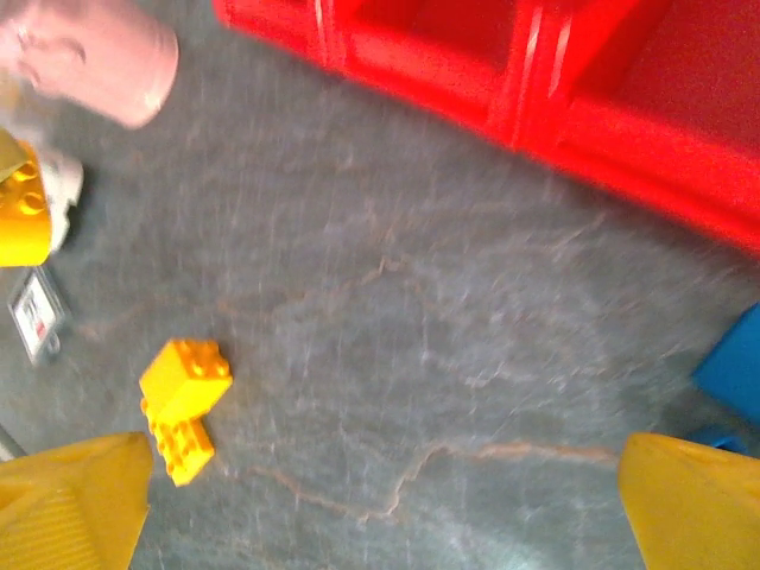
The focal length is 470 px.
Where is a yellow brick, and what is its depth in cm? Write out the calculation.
Position in the image: (185, 380)
Endpoints: (145, 396), (224, 360)
Span in pixels = √((224 − 145)² + (396 − 360)²) = 87 px
True span ≈ 5.0 cm
Distance = focal length × true span / span in pixels = 470 × 5.0 / 87 = 27.0 cm
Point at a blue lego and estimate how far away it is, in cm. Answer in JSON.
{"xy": [727, 374], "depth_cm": 13.8}
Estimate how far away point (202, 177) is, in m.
0.338
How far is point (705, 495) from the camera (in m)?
0.070
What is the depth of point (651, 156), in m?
0.152
